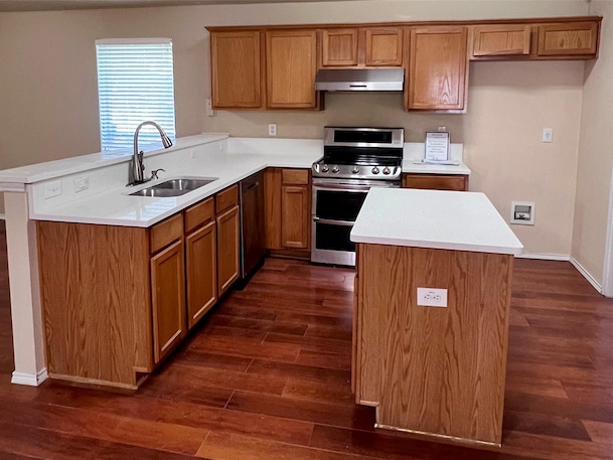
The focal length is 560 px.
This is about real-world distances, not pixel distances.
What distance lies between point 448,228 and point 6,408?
2.13 meters

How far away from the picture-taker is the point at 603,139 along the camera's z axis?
13.6 ft

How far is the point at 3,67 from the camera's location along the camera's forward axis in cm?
576

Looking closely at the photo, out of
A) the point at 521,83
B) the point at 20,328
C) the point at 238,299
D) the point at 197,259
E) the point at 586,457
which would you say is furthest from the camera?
the point at 521,83

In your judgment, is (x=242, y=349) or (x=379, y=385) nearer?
(x=379, y=385)

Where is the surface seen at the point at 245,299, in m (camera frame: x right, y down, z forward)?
(-0.43, 0.49, 3.94)

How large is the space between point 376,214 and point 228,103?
2.84m

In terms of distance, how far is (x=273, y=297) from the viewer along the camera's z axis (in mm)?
3976

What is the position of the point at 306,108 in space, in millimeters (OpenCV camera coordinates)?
(0, -1067, 4891)

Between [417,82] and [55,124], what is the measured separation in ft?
12.0

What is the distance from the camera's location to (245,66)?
4.91 m

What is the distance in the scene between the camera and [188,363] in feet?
9.77

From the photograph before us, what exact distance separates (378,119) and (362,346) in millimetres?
3080

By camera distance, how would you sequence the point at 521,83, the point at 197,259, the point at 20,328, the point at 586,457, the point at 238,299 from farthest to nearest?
the point at 521,83, the point at 238,299, the point at 197,259, the point at 20,328, the point at 586,457

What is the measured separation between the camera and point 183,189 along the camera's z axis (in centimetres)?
375

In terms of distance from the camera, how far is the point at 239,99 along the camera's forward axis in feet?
16.4

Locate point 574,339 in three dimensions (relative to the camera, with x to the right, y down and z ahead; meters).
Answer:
(1.57, 0.64, 3.27)

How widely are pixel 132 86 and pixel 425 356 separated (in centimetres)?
435

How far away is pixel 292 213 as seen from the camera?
15.6 ft

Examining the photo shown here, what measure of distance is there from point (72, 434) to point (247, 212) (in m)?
2.18

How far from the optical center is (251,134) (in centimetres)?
532

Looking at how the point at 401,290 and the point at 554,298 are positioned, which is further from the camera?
the point at 554,298

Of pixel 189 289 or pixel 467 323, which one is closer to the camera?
pixel 467 323
